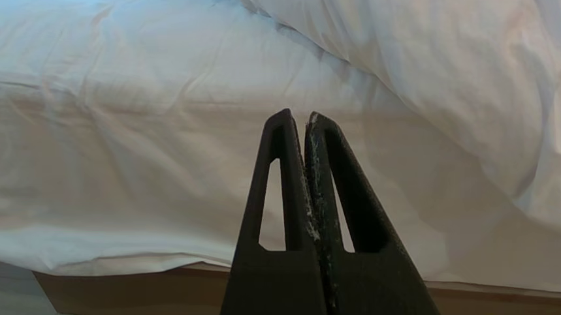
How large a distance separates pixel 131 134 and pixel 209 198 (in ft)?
0.358

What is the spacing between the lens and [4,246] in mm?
541

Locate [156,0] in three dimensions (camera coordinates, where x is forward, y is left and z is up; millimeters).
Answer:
(514, 154, 196)

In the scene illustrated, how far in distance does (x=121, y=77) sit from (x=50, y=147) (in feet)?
0.428

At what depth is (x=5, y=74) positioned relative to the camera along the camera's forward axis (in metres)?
0.440

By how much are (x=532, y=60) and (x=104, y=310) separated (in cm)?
79.0

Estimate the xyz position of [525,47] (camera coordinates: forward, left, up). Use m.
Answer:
(0.304, -0.178, 0.080)

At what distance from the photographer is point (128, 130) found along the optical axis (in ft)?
1.455

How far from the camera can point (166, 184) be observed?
47.3 centimetres

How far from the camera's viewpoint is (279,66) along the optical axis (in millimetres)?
421

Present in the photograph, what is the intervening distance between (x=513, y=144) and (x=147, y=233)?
0.408 meters

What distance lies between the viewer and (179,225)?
50.6cm

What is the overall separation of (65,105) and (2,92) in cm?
7.4

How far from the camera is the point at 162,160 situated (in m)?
0.454

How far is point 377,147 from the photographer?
42.5 cm

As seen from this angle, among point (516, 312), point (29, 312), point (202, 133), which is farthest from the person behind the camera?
point (29, 312)

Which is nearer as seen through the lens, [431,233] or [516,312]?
[431,233]

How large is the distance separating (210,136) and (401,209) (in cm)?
21.9

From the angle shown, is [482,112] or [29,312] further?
[29,312]

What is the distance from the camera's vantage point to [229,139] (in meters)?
0.434

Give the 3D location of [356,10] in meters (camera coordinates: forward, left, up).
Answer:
(0.352, -0.064, 0.125)

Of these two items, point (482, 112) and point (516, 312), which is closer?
point (482, 112)

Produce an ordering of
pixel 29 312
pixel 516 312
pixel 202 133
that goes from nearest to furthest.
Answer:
1. pixel 202 133
2. pixel 516 312
3. pixel 29 312
